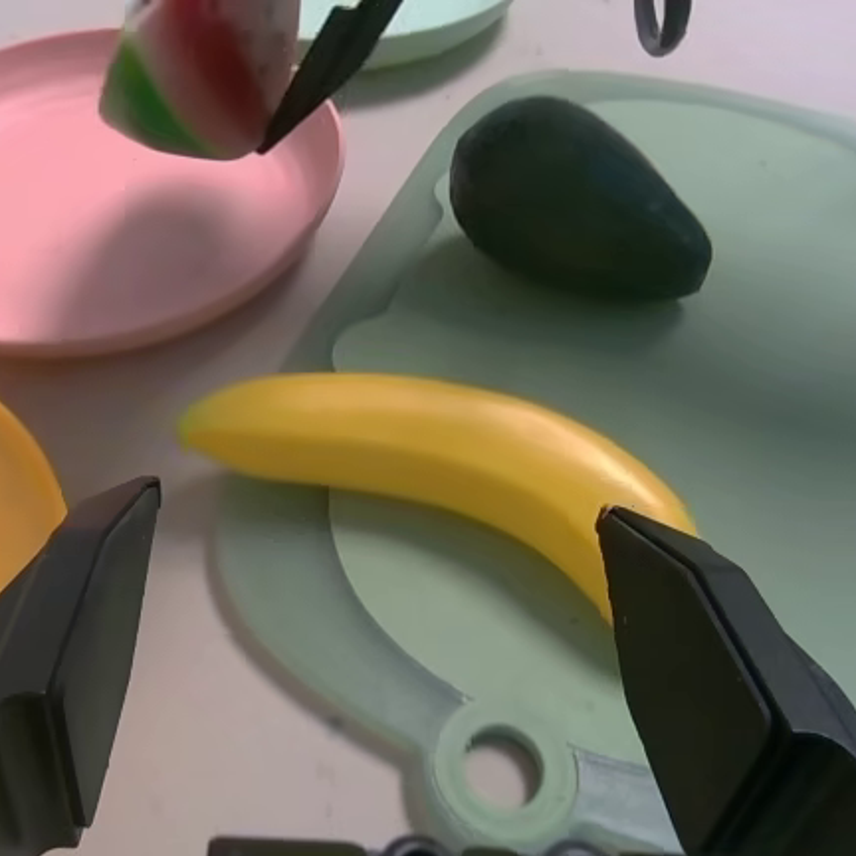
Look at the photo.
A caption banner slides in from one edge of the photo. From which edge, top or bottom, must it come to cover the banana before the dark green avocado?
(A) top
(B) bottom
(B) bottom

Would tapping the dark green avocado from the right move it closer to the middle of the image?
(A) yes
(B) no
(A) yes

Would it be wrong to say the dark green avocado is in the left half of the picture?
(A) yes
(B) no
(A) yes

